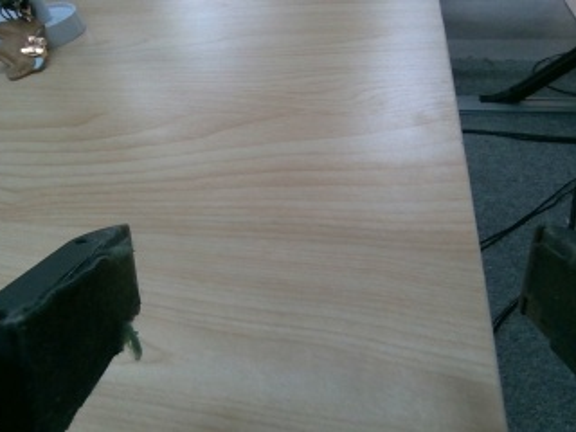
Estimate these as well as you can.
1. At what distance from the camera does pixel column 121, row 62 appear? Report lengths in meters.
Approximately 0.277 meters.
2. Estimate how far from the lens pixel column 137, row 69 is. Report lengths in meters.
Approximately 0.267 meters.
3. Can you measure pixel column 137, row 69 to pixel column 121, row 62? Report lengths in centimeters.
Approximately 2.0 centimeters.
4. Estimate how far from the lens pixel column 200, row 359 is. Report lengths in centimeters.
Approximately 12.6 centimeters.
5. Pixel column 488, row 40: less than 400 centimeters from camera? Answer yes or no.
Yes.
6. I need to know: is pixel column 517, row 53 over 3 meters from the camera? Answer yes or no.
No.
